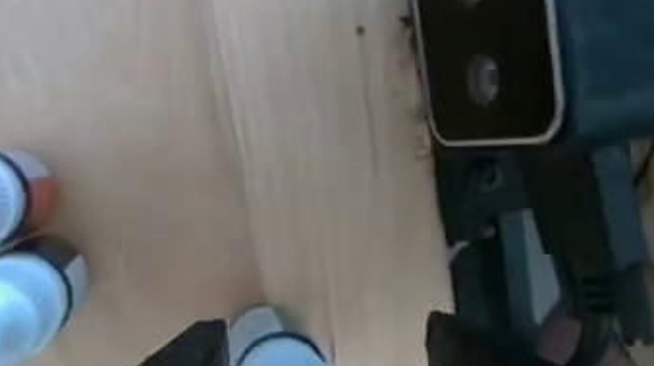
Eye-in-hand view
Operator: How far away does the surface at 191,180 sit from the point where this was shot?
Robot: Estimated at 5.4 inches.
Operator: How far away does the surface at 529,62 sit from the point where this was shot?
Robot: Estimated at 4.1 inches.
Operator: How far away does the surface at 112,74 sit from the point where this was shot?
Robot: Estimated at 5.2 inches.
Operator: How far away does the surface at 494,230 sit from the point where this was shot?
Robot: Estimated at 6.1 inches.
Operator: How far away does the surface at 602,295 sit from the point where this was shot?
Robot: Estimated at 4.9 inches.
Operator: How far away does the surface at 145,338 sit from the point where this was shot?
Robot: Estimated at 5.4 inches.
